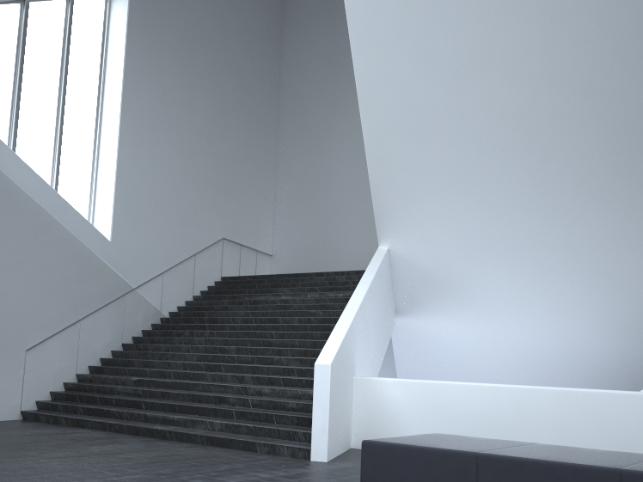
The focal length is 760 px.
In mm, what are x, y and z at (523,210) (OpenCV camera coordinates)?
(3375, -499, 12835)

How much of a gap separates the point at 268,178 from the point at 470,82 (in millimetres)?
13438

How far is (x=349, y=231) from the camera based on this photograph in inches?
901

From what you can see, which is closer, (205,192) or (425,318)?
(425,318)

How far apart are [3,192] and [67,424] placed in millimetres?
4272

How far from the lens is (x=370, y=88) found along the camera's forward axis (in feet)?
42.4

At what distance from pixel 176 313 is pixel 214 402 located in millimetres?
6332

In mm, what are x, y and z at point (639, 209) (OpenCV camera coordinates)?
(4703, -468, 11445)

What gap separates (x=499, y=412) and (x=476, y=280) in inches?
192

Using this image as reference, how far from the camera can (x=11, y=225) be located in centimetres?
1371

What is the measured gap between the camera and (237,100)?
886 inches

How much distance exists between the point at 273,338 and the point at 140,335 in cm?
395

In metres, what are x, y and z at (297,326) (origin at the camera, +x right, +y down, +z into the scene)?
(-0.49, 1.74, 15.32)

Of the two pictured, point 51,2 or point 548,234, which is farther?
point 51,2

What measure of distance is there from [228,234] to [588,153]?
12395 millimetres

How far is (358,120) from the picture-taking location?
2335cm

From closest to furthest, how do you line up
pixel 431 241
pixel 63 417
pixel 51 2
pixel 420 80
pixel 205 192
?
pixel 420 80
pixel 63 417
pixel 431 241
pixel 51 2
pixel 205 192

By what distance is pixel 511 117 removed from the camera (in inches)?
458

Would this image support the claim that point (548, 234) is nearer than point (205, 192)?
Yes

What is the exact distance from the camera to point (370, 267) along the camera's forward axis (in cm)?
1444

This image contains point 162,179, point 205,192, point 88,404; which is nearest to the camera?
point 88,404

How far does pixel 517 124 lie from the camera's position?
1166 cm

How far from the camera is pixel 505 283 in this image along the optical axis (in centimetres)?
1442
